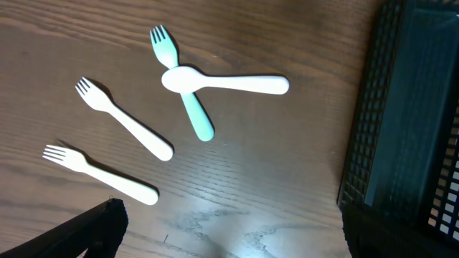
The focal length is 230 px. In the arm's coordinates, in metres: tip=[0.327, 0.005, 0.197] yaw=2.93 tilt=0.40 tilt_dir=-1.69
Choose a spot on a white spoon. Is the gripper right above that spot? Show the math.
White spoon: pixel (183, 79)
Going straight down, the gripper lands at: (237, 147)
Offset right in the picture ≈ -0.067 m
Offset up in the picture ≈ 0.085 m
Picture right, in the arm's axes = (cos(yaw), sin(yaw)) = (cos(2.93), sin(2.93)) = (-0.978, 0.210)
Picture up, in the arm's axes = (-sin(yaw), cos(yaw)) = (-0.210, -0.978)
Move = offset right · picture right + offset up · picture up = -0.067 · (-0.978, 0.210) + 0.085 · (-0.210, -0.978) = (0.048, -0.097) m
New position = tip + move = (0.327, 0.005) + (0.048, -0.097) = (0.375, -0.092) m
Length of the move = √(0.048² + (-0.097)²) = 0.108 m
Lined up (within 0.02 m)? 0.108 ≥ 0.02, so no
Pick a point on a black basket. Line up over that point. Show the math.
Black basket: pixel (400, 174)
Going straight down, the gripper lands at: (237, 147)
Offset right in the picture ≈ 0.204 m
Offset up in the picture ≈ -0.030 m
Picture right, in the arm's axes = (cos(yaw), sin(yaw)) = (cos(2.93), sin(2.93)) = (-0.978, 0.210)
Picture up, in the arm's axes = (-sin(yaw), cos(yaw)) = (-0.210, -0.978)
Move = offset right · picture right + offset up · picture up = 0.204 · (-0.978, 0.210) + (-0.030) · (-0.210, -0.978) = (-0.193, 0.072) m
New position = tip + move = (0.327, 0.005) + (-0.193, 0.072) = (0.134, 0.077) m
Length of the move = √((-0.193)² + 0.072²) = 0.206 m
Lined up to begin with (within 0.02 m)? 0.206 ≥ 0.02, so no
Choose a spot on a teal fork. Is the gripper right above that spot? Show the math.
Teal fork: pixel (165, 49)
Going straight down, the gripper lands at: (237, 147)
Offset right in the picture ≈ -0.091 m
Offset up in the picture ≈ 0.122 m
Picture right, in the arm's axes = (cos(yaw), sin(yaw)) = (cos(2.93), sin(2.93)) = (-0.978, 0.210)
Picture up, in the arm's axes = (-sin(yaw), cos(yaw)) = (-0.210, -0.978)
Move = offset right · picture right + offset up · picture up = -0.091 · (-0.978, 0.210) + 0.122 · (-0.210, -0.978) = (0.063, -0.138) m
New position = tip + move = (0.327, 0.005) + (0.063, -0.138) = (0.390, -0.133) m
Length of the move = √(0.063² + (-0.138)²) = 0.152 m
Lined up (within 0.02 m)? 0.152 ≥ 0.02, so no
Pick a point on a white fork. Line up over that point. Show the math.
White fork: pixel (96, 99)
Going straight down, the gripper lands at: (237, 147)
Offset right in the picture ≈ -0.186 m
Offset up in the picture ≈ 0.060 m
Picture right, in the arm's axes = (cos(yaw), sin(yaw)) = (cos(2.93), sin(2.93)) = (-0.978, 0.210)
Picture up, in the arm's axes = (-sin(yaw), cos(yaw)) = (-0.210, -0.978)
Move = offset right · picture right + offset up · picture up = -0.186 · (-0.978, 0.210) + 0.060 · (-0.210, -0.978) = (0.169, -0.098) m
New position = tip + move = (0.327, 0.005) + (0.169, -0.098) = (0.496, -0.093) m
Length of the move = √(0.169² + (-0.098)²) = 0.195 m
Lined up to begin with (within 0.02 m)? 0.195 ≥ 0.02, so no
